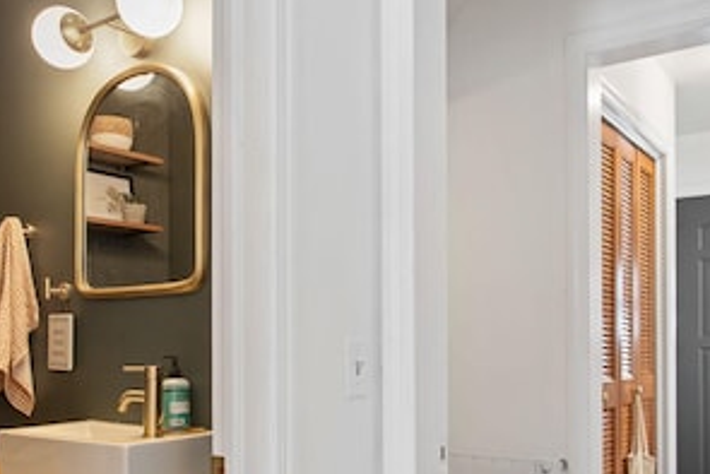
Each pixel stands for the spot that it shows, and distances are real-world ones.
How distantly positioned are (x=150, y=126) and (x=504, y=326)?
4.36ft

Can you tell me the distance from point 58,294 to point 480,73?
5.37 feet

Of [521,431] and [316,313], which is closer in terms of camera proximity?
[316,313]

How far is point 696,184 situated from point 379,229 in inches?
145

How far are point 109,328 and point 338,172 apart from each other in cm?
108

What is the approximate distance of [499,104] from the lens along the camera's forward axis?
268cm

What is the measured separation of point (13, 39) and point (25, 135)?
34cm

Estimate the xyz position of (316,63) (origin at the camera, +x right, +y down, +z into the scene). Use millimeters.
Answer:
(-69, -307, 1387)

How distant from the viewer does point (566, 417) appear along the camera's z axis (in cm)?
236

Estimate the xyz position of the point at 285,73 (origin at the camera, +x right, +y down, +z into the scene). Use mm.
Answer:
(-119, -274, 1315)

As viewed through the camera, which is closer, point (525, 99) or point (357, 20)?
point (357, 20)

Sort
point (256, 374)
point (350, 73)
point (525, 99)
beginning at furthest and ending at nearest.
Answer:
point (525, 99) > point (350, 73) > point (256, 374)

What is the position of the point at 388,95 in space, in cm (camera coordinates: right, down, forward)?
(7, -28, 152)

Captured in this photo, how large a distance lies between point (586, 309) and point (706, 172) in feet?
8.59

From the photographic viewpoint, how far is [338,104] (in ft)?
4.70

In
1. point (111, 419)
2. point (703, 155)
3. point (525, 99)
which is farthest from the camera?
point (703, 155)

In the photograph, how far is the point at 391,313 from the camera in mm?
1461

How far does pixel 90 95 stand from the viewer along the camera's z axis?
91.0 inches

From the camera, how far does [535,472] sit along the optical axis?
2.35 m

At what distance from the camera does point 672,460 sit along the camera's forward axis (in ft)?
11.4

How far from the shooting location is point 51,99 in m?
2.41

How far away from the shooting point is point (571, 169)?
2.47 metres
